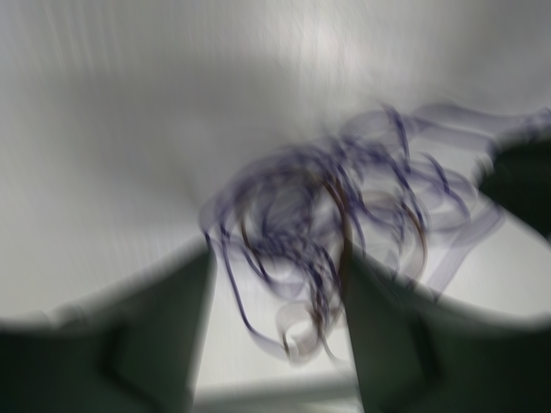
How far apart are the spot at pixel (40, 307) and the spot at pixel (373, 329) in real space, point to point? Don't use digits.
Seventeen centimetres
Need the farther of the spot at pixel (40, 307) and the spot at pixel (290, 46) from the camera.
The spot at pixel (40, 307)
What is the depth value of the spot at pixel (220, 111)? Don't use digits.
Thirteen centimetres
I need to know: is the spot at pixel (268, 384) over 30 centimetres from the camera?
No
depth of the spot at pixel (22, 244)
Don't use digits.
Fifteen centimetres
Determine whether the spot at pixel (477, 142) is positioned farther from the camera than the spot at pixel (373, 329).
Yes
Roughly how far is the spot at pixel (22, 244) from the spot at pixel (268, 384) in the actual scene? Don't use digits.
Seventeen centimetres
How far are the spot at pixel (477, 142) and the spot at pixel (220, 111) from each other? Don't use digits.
Twelve centimetres
